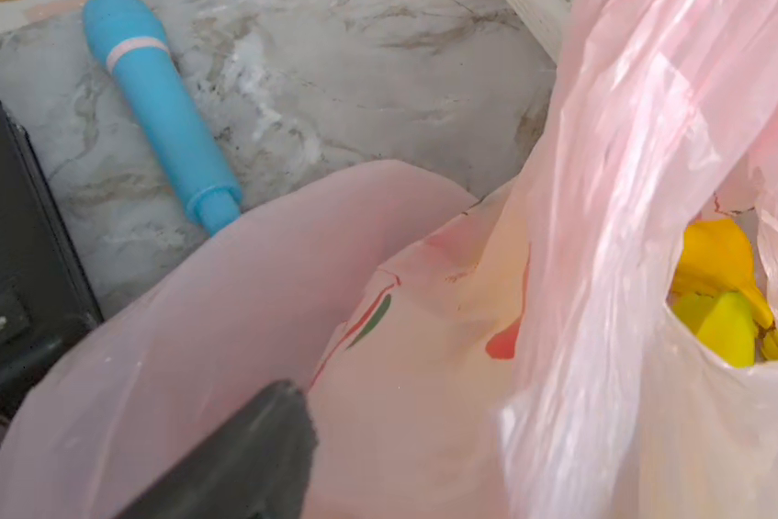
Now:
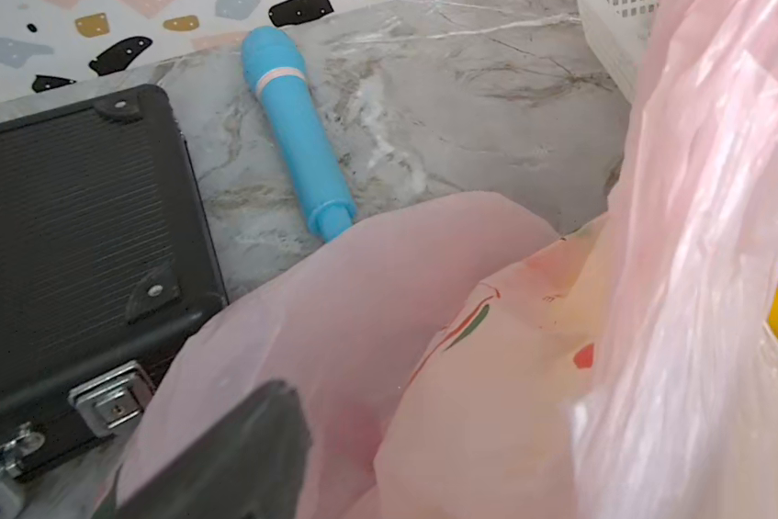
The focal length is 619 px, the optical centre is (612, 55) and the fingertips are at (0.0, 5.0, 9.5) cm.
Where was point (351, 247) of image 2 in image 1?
[228, 248]
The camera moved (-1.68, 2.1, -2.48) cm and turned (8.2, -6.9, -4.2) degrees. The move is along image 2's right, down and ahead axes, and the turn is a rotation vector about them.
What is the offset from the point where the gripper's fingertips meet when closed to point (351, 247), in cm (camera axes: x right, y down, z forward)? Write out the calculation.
Same point in image 1: (228, 248)
Lens distortion: small
With the camera's turn undone = (228, 248) rotated by (-8.2, 6.9, 4.2) degrees = (292, 307)
Shift in y = 307 - 247 = 60 px
Pixels from centre = 307 - 55 = 252 px
Depth = (focal length * move down - pixels from centre * move ahead) / shift = (619 * 2.1 - 252 * (-2.48)) / 60 = (1299.9 - (-624.96)) / 60 = 1924.86 / 60 = 32.1 cm
Right of the camera: about -13.5 cm
Down from the camera: about 9.3 cm
From the fingertips = (right, down, depth) - fingertips = (-13.5, 9.3, 32.1) - (0.0, 5.0, 9.5) = (-13.5, 4.3, 22.6) cm
Would the fingertips close on that exact spot? no
